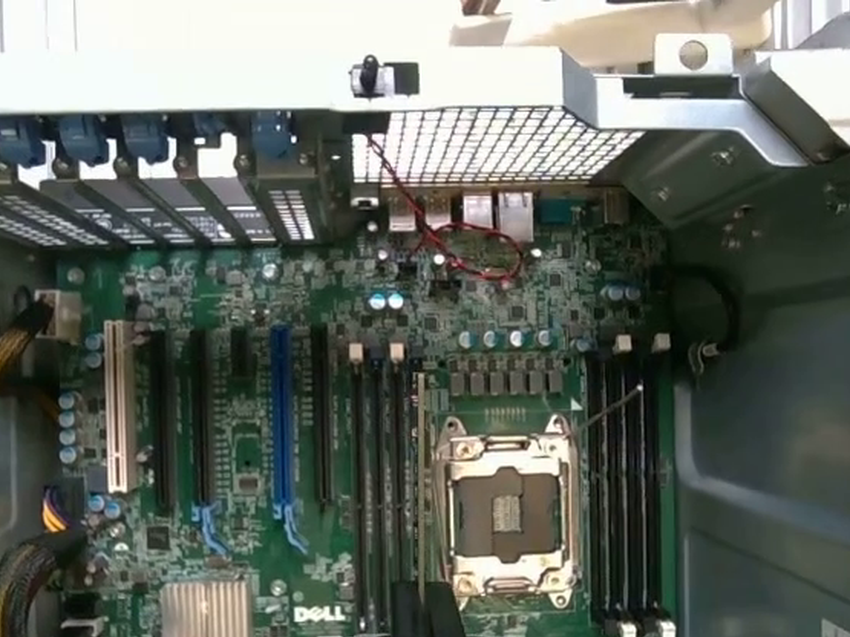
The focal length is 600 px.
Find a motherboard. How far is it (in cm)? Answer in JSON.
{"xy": [302, 427], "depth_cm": 31.5}
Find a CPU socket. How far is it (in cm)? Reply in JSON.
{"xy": [509, 489], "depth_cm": 31.6}
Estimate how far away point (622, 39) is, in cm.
33.1
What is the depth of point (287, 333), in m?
0.311
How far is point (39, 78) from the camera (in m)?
0.161
